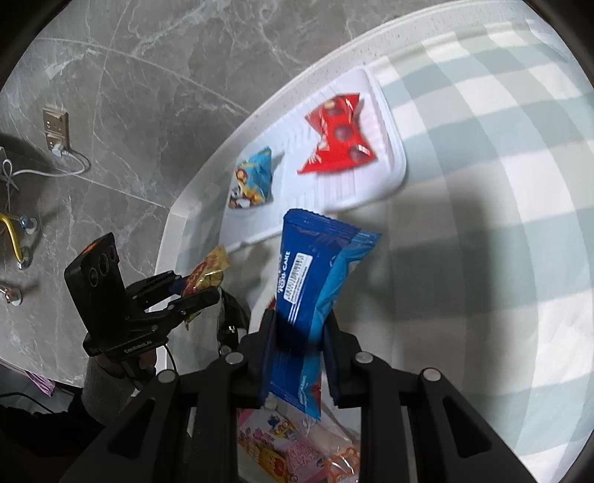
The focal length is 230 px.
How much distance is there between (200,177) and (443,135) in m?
0.495

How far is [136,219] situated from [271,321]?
0.666 m

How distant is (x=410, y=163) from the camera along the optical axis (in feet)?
0.553

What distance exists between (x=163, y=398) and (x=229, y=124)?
41.6cm

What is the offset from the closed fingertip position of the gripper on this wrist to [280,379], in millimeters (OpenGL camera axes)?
(-11, -37, 9)

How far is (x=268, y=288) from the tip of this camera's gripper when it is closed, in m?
0.138

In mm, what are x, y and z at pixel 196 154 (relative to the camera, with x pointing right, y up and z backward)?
(-216, 217, -418)

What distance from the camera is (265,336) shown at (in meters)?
0.097

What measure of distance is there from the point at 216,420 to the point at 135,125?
50.0cm

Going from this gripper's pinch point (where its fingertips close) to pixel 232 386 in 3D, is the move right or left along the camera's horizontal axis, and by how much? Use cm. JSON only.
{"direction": "left", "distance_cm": 2.4}

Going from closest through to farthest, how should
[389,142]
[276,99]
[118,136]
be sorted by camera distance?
[389,142]
[276,99]
[118,136]

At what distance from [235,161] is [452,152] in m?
0.391

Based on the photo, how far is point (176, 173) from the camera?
47.4 centimetres

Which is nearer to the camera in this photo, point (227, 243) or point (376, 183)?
point (376, 183)

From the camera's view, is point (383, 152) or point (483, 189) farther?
point (383, 152)

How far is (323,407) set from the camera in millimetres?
167

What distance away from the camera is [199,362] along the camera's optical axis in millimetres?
358

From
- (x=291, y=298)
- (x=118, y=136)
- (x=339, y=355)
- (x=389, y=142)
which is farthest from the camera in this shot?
(x=118, y=136)

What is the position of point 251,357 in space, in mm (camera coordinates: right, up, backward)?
(-18, -41, -83)

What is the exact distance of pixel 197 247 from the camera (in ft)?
1.593

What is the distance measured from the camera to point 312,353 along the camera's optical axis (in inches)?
4.29

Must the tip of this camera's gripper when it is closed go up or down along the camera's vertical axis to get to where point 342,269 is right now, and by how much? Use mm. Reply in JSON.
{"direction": "up", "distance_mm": 30}

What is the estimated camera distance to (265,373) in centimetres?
7.6

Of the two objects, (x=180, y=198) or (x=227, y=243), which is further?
(x=180, y=198)

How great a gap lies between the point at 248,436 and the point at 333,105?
1.173 feet

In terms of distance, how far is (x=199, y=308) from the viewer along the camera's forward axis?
20.1 cm

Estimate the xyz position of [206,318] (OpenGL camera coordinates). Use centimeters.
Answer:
(-16.0, -11.0, -36.8)
